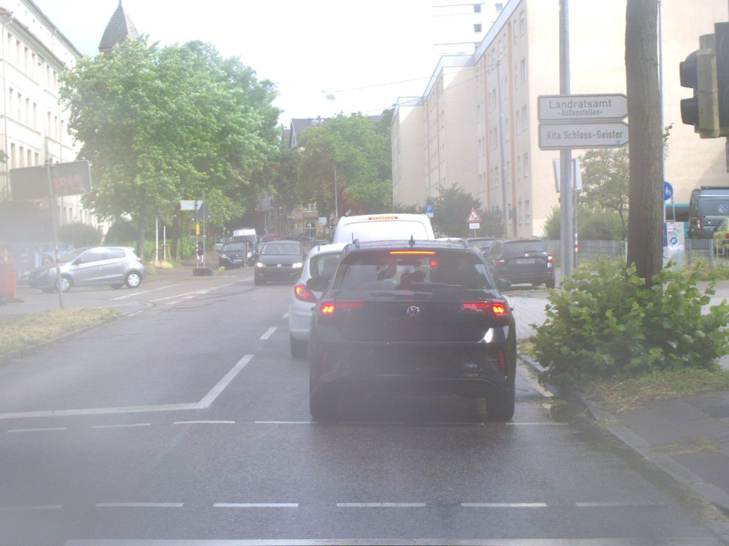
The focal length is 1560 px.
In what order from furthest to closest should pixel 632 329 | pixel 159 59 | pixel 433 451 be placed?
pixel 159 59, pixel 632 329, pixel 433 451

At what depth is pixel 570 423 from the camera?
15.3 meters

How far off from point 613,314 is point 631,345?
51cm

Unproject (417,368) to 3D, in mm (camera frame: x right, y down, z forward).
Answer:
(429, 772, 12698)

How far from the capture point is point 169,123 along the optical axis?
6964 centimetres

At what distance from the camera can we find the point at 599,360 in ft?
49.1

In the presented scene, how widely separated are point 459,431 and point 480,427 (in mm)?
261

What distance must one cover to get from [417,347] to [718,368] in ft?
12.3

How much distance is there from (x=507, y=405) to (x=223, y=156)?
6024 cm

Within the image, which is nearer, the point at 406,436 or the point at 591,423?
the point at 406,436

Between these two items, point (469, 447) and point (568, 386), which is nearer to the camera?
point (469, 447)

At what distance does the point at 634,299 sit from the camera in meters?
15.1

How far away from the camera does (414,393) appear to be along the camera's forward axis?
12.8 metres

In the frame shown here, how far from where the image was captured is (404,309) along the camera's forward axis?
41.9ft

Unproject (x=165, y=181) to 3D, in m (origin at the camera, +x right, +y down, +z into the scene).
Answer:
(-8.82, -4.05, 69.10)

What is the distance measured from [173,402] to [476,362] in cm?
366

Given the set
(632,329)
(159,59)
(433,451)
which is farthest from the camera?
(159,59)

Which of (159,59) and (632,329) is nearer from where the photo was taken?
(632,329)

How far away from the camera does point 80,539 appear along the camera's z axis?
8183mm

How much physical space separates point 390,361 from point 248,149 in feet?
197

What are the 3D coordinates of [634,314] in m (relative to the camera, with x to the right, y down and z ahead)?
(2.60, 0.40, 15.09)

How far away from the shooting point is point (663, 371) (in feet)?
48.6

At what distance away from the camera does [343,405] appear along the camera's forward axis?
42.3 ft
